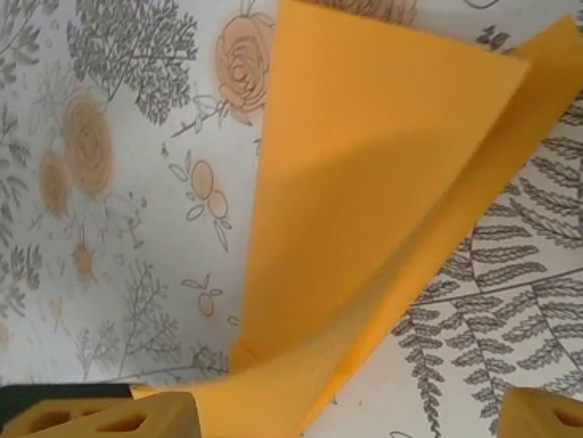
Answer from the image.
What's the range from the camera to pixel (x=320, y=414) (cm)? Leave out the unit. 17.9
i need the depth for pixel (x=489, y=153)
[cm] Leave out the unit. 12.2
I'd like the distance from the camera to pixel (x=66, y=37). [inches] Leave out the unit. 9.8
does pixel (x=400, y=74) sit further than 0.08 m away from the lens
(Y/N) Y
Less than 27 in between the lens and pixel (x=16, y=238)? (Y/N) Y
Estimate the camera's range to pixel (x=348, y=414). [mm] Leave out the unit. 171
